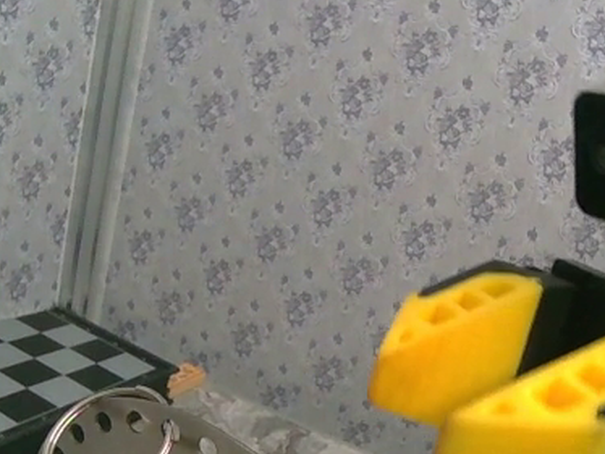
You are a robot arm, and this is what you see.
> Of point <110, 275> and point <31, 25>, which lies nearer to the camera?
point <31, 25>
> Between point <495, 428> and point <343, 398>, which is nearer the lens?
point <495, 428>
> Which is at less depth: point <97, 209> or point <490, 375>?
point <490, 375>
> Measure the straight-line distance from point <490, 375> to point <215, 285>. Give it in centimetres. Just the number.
65.7
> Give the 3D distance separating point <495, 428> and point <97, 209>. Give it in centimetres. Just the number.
78.8
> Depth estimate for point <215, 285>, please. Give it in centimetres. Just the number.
82.3
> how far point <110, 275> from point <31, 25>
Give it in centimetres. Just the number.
32.4
